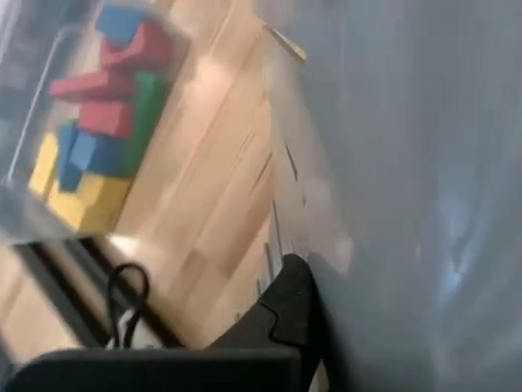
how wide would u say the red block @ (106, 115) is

2.8 cm

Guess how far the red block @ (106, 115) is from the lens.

31.0 cm

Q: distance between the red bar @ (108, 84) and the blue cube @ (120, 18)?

5.2 cm

